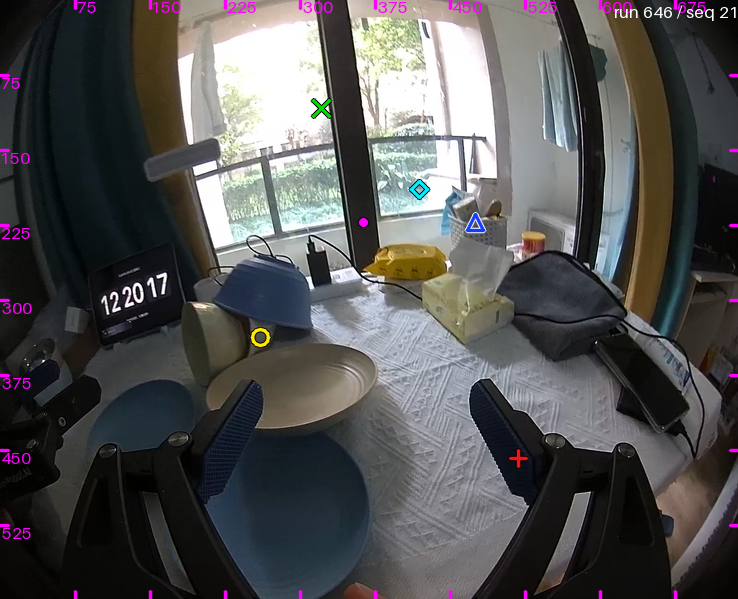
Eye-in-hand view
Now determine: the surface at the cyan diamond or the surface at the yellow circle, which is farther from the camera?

surface at the cyan diamond

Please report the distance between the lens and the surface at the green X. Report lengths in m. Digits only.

1.506

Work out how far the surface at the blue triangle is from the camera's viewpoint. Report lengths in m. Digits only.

0.484

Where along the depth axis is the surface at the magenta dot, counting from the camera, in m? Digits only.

0.653

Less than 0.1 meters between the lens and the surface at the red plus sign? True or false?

True

